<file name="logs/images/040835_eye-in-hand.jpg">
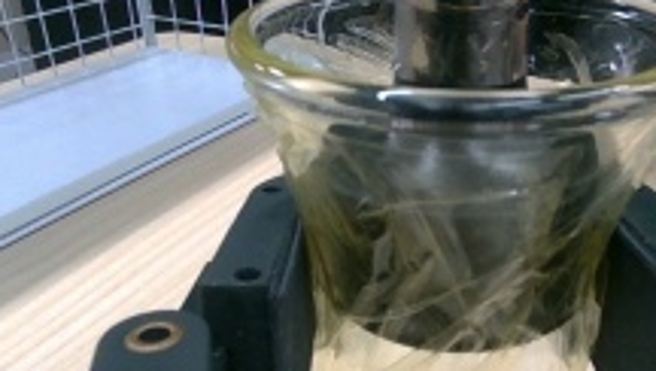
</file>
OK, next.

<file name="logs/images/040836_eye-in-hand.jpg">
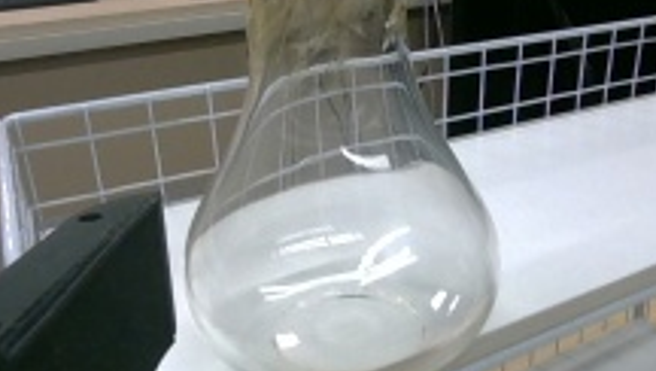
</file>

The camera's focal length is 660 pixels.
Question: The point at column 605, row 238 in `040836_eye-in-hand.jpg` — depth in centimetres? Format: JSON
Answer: {"estimate_cm": 24.9}

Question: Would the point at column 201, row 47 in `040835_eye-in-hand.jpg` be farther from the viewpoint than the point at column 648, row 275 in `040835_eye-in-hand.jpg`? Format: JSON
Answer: {"estimate": true}

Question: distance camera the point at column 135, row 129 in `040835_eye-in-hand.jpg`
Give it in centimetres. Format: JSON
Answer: {"estimate_cm": 41.3}

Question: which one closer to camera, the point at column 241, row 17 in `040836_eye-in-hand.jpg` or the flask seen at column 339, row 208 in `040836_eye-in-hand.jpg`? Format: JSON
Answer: {"estimate": "flask seen at column 339, row 208 in `040836_eye-in-hand.jpg`"}

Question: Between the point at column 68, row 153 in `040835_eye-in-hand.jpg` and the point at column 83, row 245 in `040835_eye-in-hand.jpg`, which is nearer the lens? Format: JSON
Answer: {"estimate": "point at column 83, row 245 in `040835_eye-in-hand.jpg`"}

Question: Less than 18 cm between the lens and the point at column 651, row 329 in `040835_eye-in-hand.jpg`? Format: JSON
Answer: {"estimate": true}

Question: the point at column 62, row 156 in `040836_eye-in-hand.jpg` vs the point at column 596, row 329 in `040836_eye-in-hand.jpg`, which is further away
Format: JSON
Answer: {"estimate": "point at column 62, row 156 in `040836_eye-in-hand.jpg`"}

